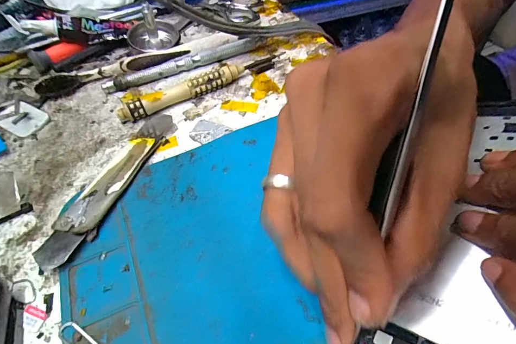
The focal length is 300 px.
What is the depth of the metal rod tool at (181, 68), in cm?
23.5
